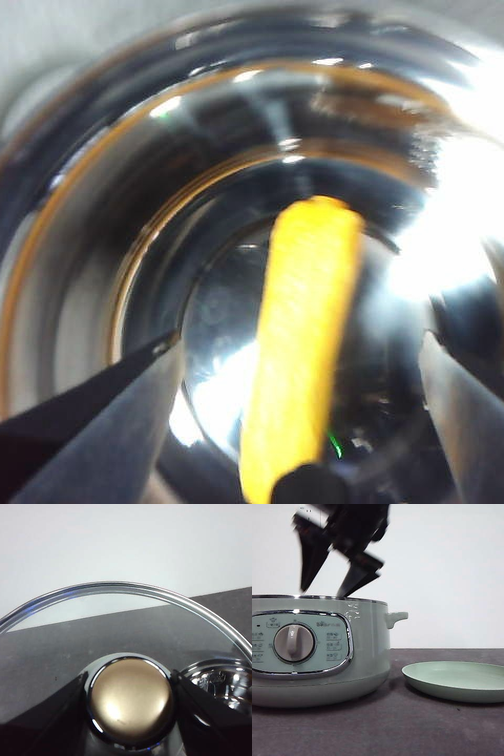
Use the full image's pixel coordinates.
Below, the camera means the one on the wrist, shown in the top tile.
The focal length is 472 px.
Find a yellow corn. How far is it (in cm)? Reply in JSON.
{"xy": [304, 315], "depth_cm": 19.6}
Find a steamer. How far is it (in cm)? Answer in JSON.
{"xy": [83, 210], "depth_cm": 19.5}
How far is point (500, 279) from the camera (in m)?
0.207
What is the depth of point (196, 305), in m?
0.250
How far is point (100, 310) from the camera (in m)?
0.215
